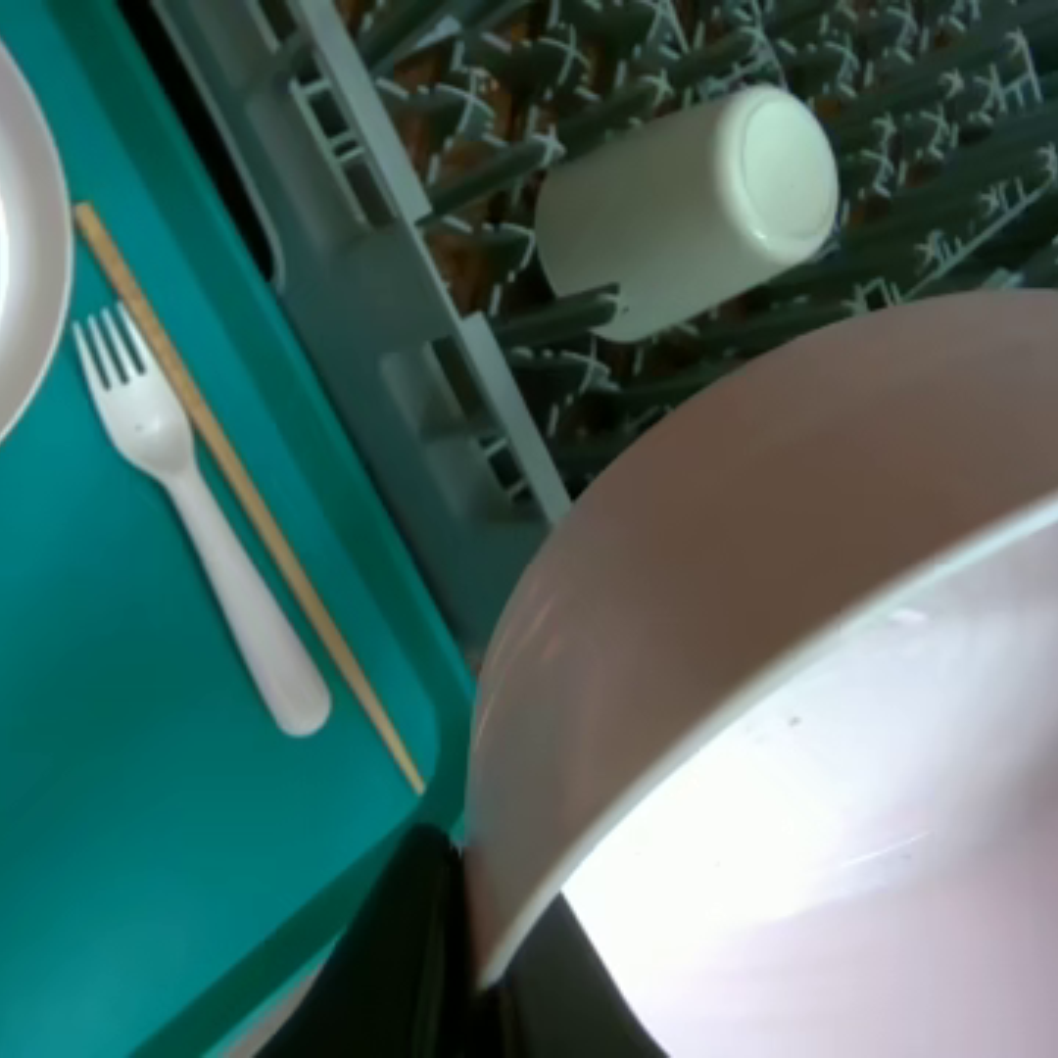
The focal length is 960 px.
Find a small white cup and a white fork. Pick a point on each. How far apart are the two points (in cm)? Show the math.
Small white cup: at (689, 210), depth ≈ 30.4 cm
White fork: at (142, 409), depth ≈ 31.1 cm
Difference in the image plane ≈ 18.7 cm
Depth difference = 31.1 − 30.4 = 0.7 cm
Total distance = √(difference in the image plane² + depth difference²) = √(18.7² + 0.7²) = 18.7 cm
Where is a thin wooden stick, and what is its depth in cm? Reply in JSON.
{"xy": [95, 233], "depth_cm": 30.2}
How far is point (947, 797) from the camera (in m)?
0.130
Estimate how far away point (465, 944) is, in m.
0.073
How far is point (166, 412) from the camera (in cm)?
31.5
